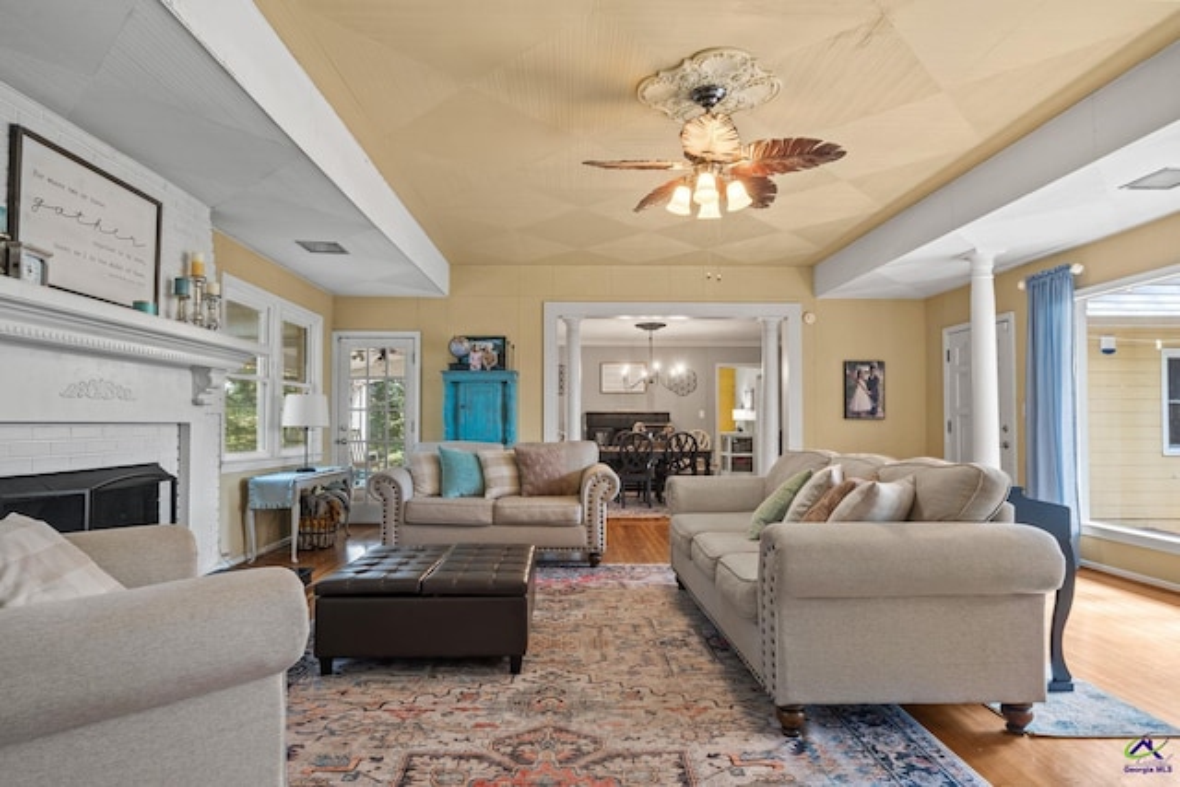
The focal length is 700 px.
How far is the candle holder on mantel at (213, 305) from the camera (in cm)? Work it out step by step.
Endpoints: (211, 280), (213, 330)
Physical span ≈ 28.6 cm
Span in pixels = sqrt((213 - 211)^2 + (330 - 280)^2) = 50 px
Distance from the camera = focal length * physical span / span in pixels = 700 * 28.6 / 50 = 400.4 cm
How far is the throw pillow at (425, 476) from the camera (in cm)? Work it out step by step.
Endpoints: (423, 451), (423, 496)
Physical span ≈ 33.0 cm
Span in pixels = 496 - 451 = 45 px
Distance from the camera = focal length * physical span / span in pixels = 700 * 33.0 / 45 = 513.3 cm
